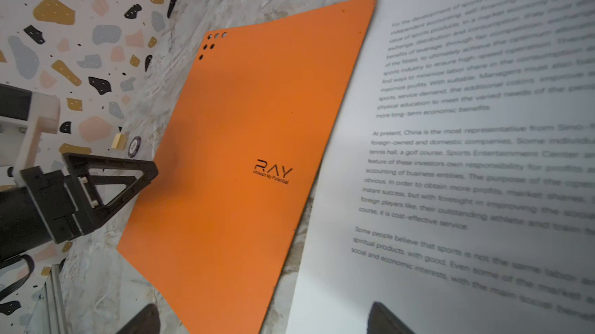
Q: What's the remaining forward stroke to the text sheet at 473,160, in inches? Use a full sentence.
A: Along the gripper's pointing direction, the text sheet at 473,160 lies ahead of the fingertips by 2.0 in.
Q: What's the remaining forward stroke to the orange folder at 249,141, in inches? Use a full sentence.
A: Along the gripper's pointing direction, the orange folder at 249,141 lies ahead of the fingertips by 6.3 in.
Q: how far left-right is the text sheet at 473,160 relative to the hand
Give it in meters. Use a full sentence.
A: The lateral move that lines the hand up with the text sheet at 473,160 is 0.112 m to the right.
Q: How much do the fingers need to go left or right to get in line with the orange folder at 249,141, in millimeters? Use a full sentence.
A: The lateral move that lines the hand up with the orange folder at 249,141 is 13 mm to the left.
